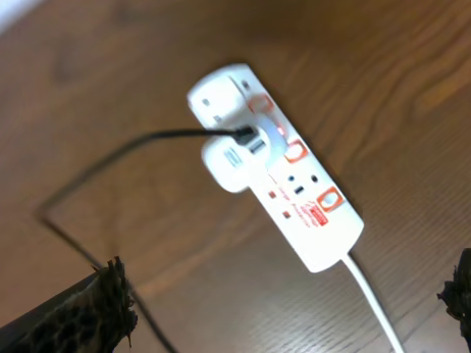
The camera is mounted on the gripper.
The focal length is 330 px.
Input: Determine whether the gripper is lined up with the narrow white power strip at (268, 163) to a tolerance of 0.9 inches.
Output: no
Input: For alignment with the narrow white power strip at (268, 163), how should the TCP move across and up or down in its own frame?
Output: Go 0.4 inches to the left and 1.7 inches down.
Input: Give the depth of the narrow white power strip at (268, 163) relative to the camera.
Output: That's 11.0 inches.
